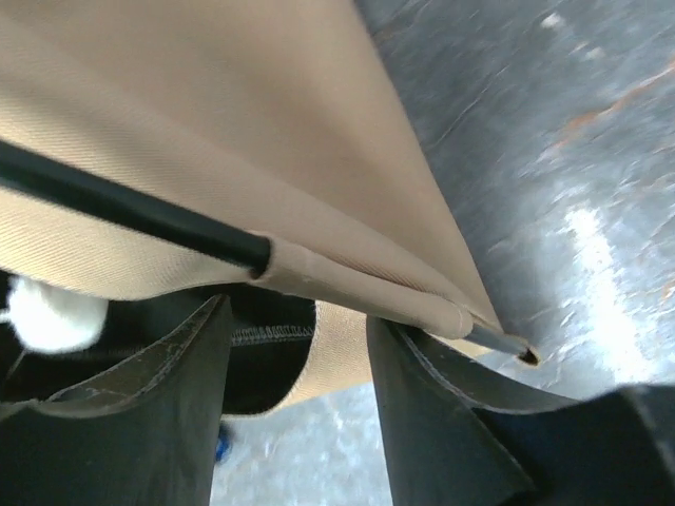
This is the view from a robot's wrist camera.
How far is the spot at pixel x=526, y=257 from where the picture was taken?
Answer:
241 millimetres.
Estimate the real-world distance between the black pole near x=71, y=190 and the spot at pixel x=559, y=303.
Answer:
234 millimetres.
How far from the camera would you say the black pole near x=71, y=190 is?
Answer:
68 millimetres.
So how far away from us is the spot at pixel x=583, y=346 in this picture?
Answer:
240 millimetres.
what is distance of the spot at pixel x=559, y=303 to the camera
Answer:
240 millimetres.
